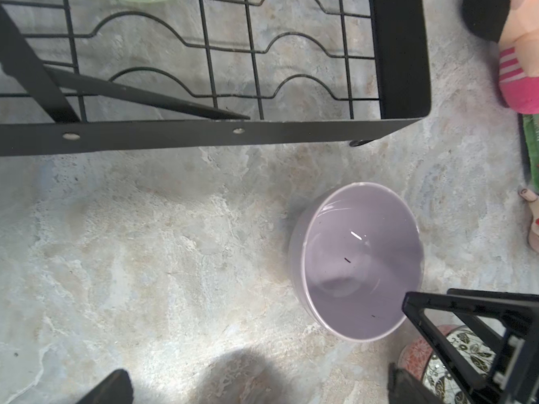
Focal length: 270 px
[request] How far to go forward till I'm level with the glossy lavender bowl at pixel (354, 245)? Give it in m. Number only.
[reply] 0.163
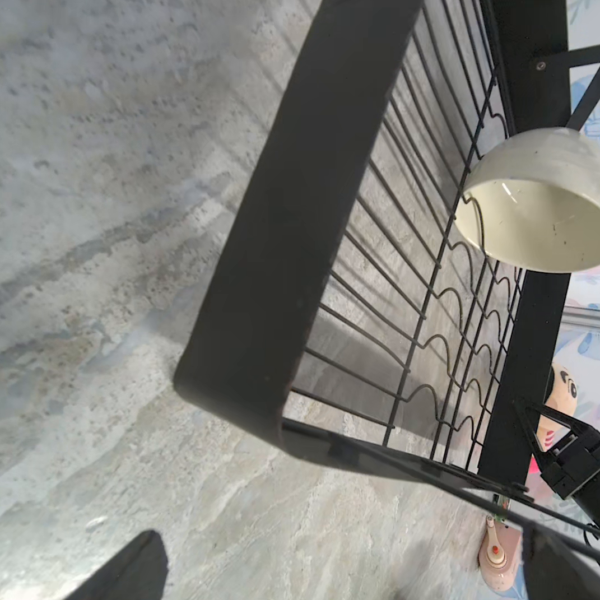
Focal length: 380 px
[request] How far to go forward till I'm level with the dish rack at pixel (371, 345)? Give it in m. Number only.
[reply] 0.154
